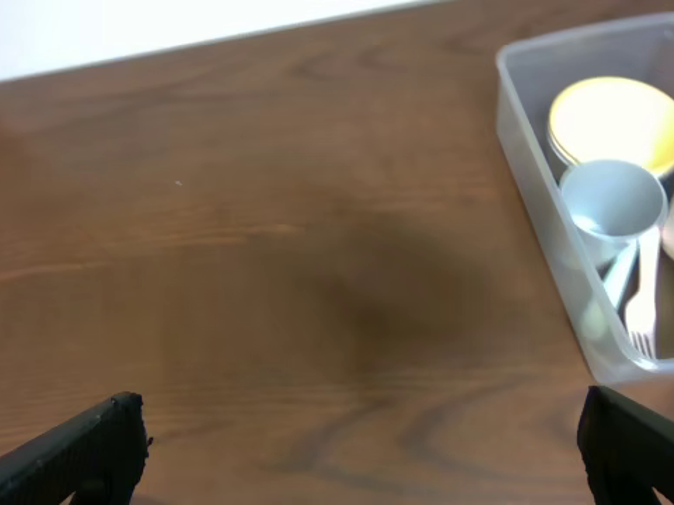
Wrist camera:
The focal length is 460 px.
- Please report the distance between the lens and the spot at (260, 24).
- About 64.3 centimetres from the camera.
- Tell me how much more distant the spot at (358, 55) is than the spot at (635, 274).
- Something like 21.6 centimetres.
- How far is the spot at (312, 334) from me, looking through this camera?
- Roughly 42.4 centimetres.
